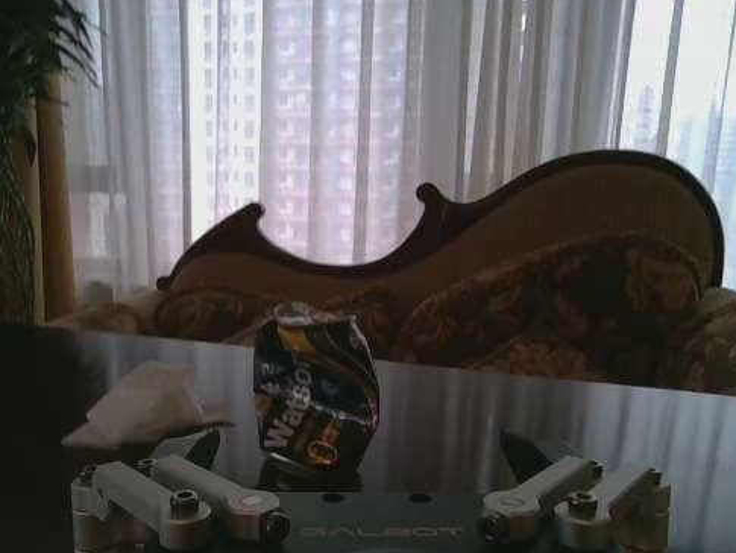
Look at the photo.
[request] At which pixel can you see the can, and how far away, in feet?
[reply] (316, 389), 1 foot
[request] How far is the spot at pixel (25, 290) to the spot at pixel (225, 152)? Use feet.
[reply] 3 feet
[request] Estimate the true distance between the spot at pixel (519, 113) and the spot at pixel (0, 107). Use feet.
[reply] 6 feet
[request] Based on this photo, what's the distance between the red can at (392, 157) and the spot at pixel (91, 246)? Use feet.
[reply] No red can in view, so I can't say.
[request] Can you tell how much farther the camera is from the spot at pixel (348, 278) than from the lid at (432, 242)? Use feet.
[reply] I don't see the lid anywhere in the frame.
